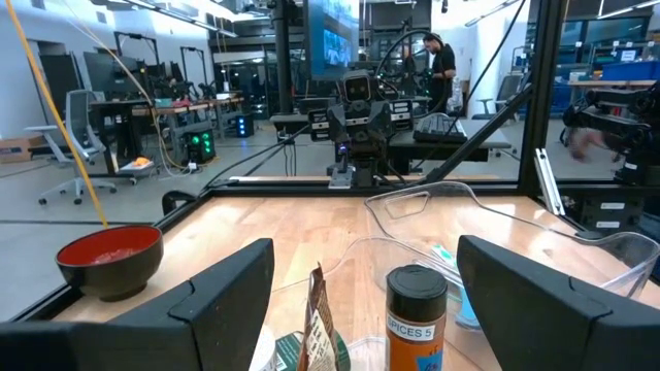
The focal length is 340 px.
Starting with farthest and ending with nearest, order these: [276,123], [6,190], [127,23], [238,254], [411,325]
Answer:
[127,23] > [6,190] > [276,123] > [411,325] > [238,254]

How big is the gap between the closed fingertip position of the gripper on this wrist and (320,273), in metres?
0.141

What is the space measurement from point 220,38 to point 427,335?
5.904m

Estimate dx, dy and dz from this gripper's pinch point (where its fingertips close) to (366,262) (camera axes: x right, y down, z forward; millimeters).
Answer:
(39, 88, 378)

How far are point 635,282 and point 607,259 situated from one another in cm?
6.9

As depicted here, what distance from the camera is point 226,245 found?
1.808 ft

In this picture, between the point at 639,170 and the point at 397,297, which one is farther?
the point at 639,170

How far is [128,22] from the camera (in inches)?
179.98

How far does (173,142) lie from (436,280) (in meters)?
4.486

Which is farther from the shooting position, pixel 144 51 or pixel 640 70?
pixel 144 51

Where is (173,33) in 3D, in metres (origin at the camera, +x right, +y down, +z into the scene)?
(-2.408, -2.353, 5.011)

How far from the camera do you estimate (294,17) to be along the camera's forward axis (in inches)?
44.78

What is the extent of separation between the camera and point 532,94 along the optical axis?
67.2cm

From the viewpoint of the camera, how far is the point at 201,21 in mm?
5093

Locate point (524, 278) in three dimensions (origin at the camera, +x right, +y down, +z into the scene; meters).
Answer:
(0.042, 0.020, 0.073)

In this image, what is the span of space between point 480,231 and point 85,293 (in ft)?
1.892

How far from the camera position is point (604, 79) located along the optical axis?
144.15 inches

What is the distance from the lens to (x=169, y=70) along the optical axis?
479.3cm

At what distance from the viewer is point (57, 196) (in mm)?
3468

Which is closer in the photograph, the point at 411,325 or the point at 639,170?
the point at 411,325

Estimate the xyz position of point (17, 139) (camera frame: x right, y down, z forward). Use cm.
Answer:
(-397.2, -61.9, 415.8)

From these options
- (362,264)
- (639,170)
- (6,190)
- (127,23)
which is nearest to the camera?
(362,264)

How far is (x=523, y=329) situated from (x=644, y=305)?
0.073ft

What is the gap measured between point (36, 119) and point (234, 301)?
5728 mm

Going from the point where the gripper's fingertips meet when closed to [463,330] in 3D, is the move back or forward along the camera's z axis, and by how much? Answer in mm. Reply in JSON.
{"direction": "forward", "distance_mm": 241}

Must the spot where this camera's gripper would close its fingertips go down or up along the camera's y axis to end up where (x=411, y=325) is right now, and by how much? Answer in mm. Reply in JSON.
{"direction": "down", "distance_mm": 79}

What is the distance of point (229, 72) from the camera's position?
16.996 ft
